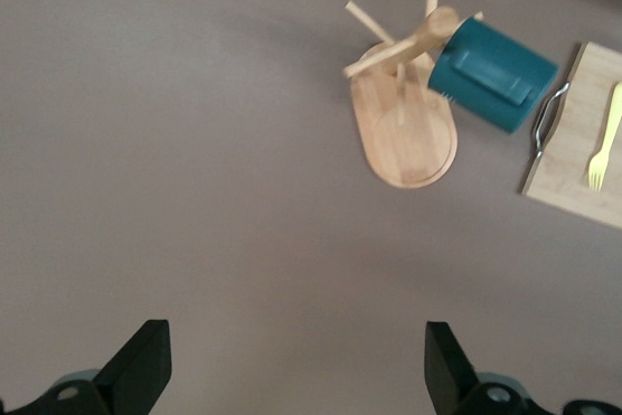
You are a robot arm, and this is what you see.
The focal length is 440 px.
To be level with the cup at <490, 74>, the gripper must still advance 8 inches.
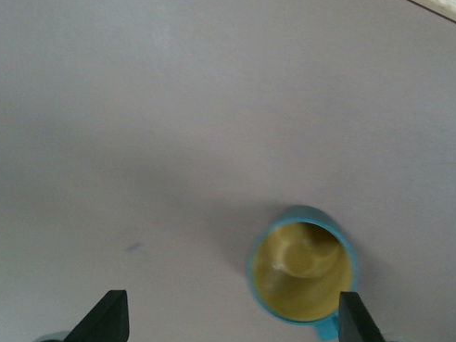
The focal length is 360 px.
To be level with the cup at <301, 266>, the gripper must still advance 8 inches.
